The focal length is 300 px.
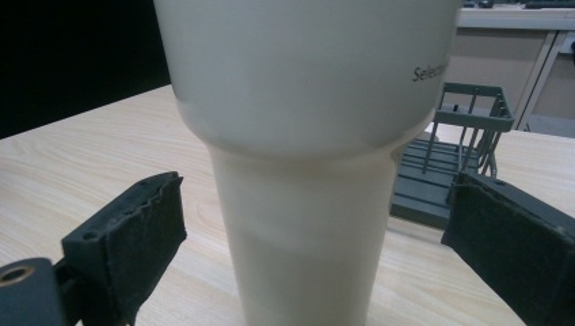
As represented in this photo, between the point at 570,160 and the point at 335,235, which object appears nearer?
the point at 335,235

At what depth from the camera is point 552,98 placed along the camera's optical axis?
1.295 meters

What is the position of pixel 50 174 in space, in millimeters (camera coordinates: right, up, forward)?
(-282, -13, 349)

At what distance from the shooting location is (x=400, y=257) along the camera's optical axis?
0.235 metres

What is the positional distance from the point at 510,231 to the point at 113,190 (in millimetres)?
349

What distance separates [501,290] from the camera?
7.5 centimetres

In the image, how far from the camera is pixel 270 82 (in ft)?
0.232

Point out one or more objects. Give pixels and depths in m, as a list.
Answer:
- basket (454, 156): 0.307 m
- tumbler (305, 170): 0.085 m

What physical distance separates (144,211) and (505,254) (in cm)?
9.1

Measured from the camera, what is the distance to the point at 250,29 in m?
0.066

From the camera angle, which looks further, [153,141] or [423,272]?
[153,141]

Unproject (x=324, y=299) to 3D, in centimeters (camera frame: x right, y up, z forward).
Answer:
(1.6, -5.6, 12.1)

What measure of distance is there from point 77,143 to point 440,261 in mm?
472

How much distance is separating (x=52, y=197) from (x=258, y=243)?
313mm

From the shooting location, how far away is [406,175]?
28.8 centimetres

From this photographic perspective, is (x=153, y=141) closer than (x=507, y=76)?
Yes

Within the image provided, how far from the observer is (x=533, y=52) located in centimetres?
123.4

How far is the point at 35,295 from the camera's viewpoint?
50 millimetres
